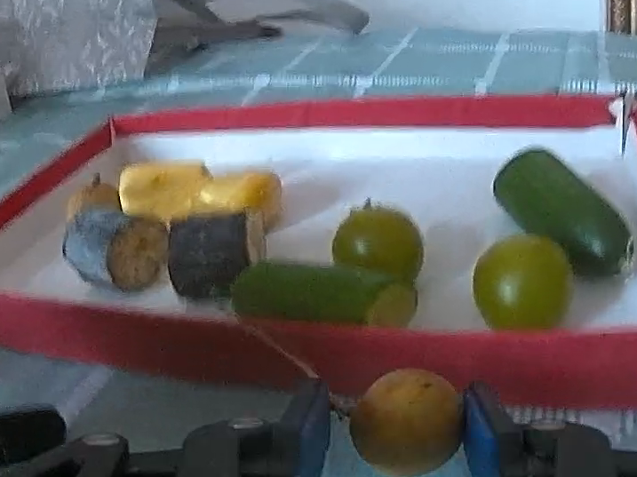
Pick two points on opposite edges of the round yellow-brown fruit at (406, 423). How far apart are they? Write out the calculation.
Physical size ≈ 2.2 cm
Edges: (406, 369), (406, 476)
Apparent size = 476 - 369 = 107 px
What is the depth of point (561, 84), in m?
0.47
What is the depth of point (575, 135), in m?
0.34
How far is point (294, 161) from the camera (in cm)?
37.5
